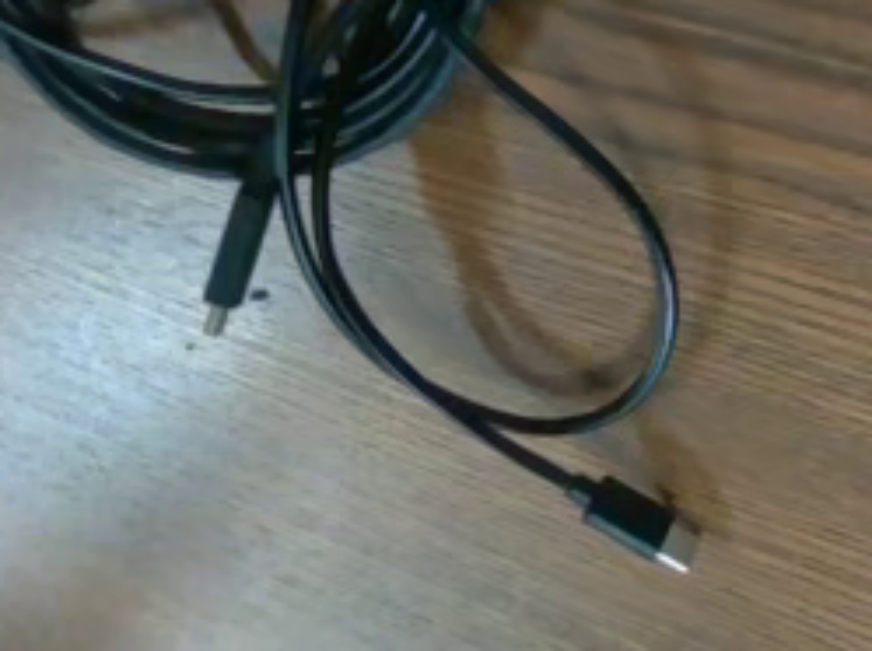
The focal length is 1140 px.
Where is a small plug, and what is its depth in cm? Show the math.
Pixel: (639, 523)
Edges: (573, 490), (695, 551)
Size in pixels = √((695 - 573)² + (551 - 490)²) = 136 px
True size ≈ 2.7 cm
Depth = focal length · true size / size in pixels = 1140 · 2.7 / 136 = 22.6 cm
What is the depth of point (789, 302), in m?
0.199
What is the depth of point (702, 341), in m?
0.210
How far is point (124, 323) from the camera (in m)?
0.285
